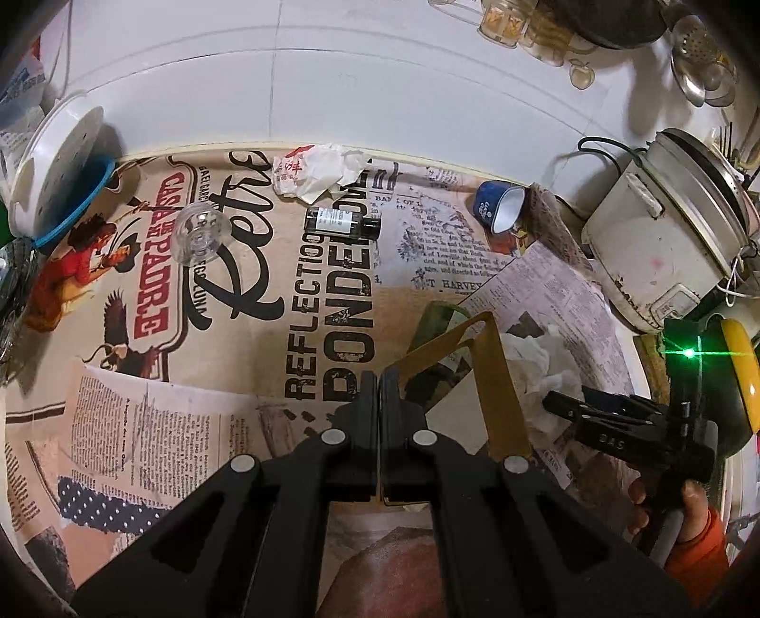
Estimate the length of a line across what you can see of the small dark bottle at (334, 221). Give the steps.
Real size ≈ 7.5 cm
Endpoints: (305, 217), (380, 229)
Size in pixels = √((380 − 305)² + (229 − 217)²) = 76 px
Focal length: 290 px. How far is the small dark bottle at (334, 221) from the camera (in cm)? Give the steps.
Distance = focal length × real size ÷ size in pixels = 290 × 7.5 ÷ 76 = 28.6 cm
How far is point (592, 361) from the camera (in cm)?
28.0
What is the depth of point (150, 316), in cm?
19.7
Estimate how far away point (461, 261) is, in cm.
31.3
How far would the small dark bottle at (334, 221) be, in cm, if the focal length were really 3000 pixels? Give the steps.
Distance = focal length × real size ÷ size in pixels = 3000 × 7.5 ÷ 76 = 296.1 cm
